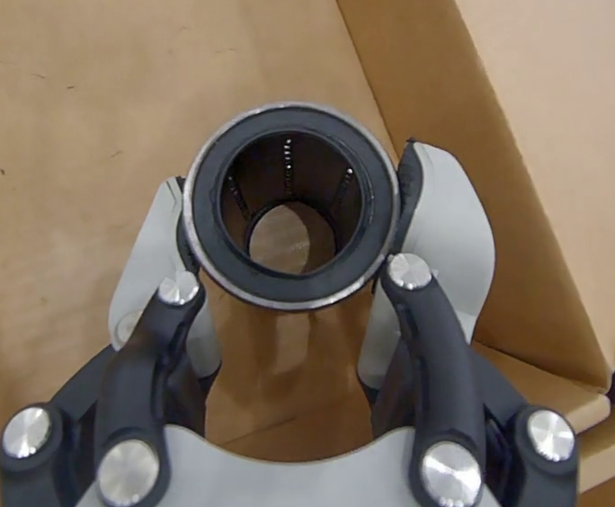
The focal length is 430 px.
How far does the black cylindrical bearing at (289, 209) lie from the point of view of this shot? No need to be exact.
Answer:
17 centimetres
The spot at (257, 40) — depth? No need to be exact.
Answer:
17 centimetres
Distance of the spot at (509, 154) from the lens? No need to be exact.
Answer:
12 centimetres
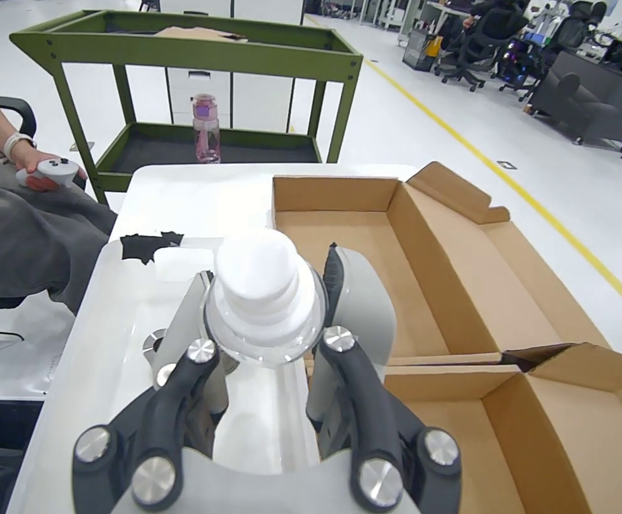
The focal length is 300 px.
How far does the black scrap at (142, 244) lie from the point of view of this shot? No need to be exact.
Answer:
31 centimetres
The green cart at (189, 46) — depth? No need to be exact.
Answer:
60 centimetres
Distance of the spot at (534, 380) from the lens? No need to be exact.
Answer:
29 centimetres
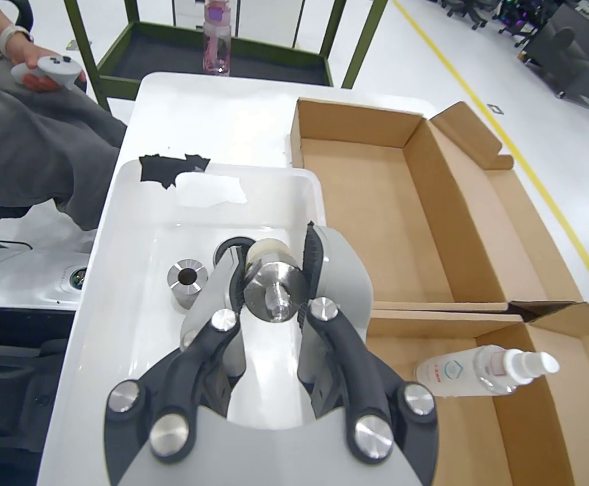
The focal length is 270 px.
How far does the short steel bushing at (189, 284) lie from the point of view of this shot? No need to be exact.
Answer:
27 centimetres
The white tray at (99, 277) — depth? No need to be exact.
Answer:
20 centimetres
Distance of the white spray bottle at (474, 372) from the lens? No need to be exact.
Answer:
22 centimetres
